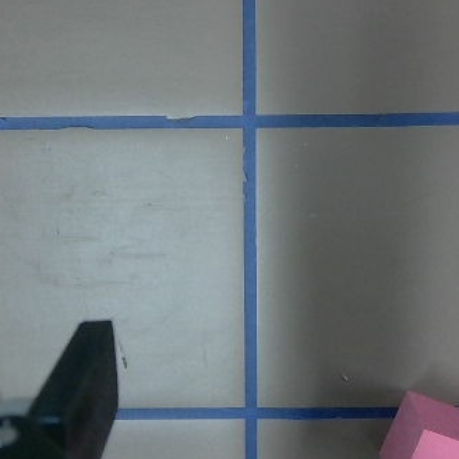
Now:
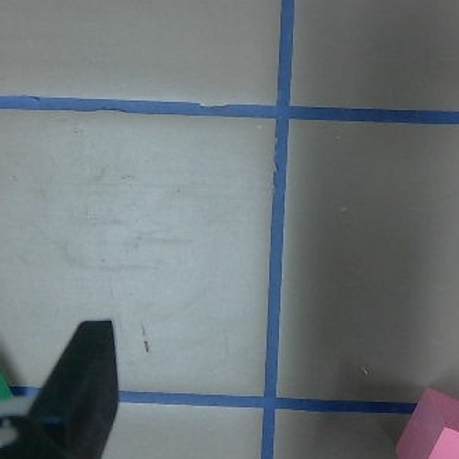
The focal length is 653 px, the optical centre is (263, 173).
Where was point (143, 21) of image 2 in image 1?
[105, 37]
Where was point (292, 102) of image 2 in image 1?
[258, 111]
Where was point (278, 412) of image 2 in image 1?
[260, 422]
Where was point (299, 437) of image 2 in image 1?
[282, 447]
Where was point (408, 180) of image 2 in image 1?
[377, 184]
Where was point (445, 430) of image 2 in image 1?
[425, 432]
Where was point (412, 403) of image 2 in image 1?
[393, 407]
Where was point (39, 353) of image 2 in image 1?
[18, 375]
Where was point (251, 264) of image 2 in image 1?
[226, 274]
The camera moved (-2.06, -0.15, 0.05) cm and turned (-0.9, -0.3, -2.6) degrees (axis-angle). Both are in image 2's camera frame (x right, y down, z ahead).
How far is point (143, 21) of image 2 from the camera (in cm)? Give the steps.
In image 1: (105, 37)
Lens distortion: small
Without the rotation = (105, 37) rotated by (0.9, 0.3, 2.6) degrees = (115, 19)
Shift in x = 115 - 143 = -28 px
Pixels from centre = 115 - 263 = -148 px
Depth = (focal length · move right - pixels from centre · move ahead) / shift = (653 · (-2.06) - (-148) · 0.05) / (-28) = (-1345.18 - (-7.4)) / (-28) = -1337.78 / (-28) = 47.8 cm
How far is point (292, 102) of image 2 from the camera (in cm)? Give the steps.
In image 1: (258, 111)
Lens distortion: small
Without the rotation = (258, 111) rotated by (0.9, 0.3, 2.6) degrees = (264, 101)
Shift in x = 264 - 292 = -28 px
Pixels from centre = 264 - 263 = 1 px
Depth = (focal length · move right - pixels from centre · move ahead) / shift = (653 · (-2.06) - 1 · 0.05) / (-28) = (-1345.18 - 0.05) / (-28) = -1345.23 / (-28) = 48.0 cm
